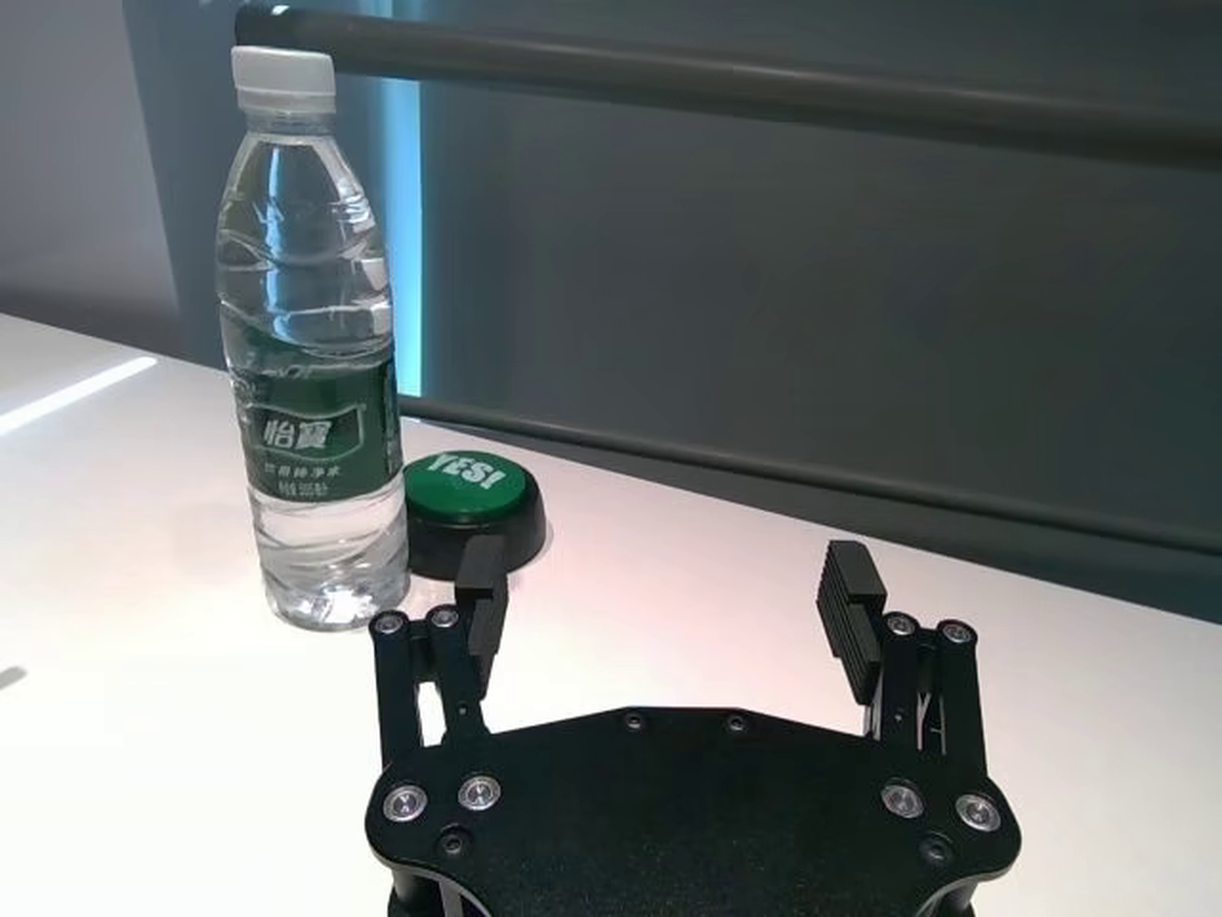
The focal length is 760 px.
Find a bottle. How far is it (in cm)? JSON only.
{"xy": [302, 287], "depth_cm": 25.9}
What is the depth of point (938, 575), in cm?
41.5
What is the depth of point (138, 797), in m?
0.252
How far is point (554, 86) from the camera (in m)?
0.641
